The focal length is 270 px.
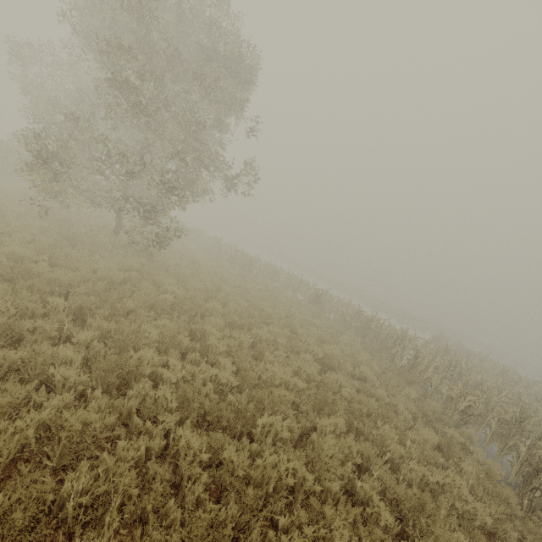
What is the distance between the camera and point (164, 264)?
1374cm

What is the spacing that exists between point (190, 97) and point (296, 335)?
10134 millimetres

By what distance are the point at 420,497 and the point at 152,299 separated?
7673 mm

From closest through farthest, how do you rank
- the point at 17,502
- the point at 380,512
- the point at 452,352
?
the point at 17,502, the point at 380,512, the point at 452,352

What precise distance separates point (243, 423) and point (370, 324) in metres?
13.0

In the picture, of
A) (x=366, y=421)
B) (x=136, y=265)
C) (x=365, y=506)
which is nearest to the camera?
(x=365, y=506)

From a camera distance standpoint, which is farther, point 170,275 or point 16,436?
point 170,275

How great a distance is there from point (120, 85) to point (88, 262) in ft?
19.4

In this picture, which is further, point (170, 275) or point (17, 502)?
point (170, 275)

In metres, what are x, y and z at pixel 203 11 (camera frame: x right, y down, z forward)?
(-2.97, -11.43, 11.94)

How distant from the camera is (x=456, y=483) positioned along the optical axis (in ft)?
17.7

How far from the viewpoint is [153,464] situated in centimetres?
369

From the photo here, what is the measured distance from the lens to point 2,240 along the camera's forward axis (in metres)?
8.28

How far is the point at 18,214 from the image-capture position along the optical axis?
12.5 m

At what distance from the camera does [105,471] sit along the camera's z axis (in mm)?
3262

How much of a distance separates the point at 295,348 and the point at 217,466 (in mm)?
5357

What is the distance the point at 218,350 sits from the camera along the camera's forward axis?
679cm

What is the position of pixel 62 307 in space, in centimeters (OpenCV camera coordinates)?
(-467, 82, 606)

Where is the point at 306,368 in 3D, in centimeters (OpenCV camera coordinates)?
(105, 286, 793)

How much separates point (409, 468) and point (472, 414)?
5.73m

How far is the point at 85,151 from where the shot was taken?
46.0 feet

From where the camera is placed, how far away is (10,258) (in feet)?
24.3

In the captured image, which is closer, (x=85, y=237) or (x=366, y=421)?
(x=366, y=421)
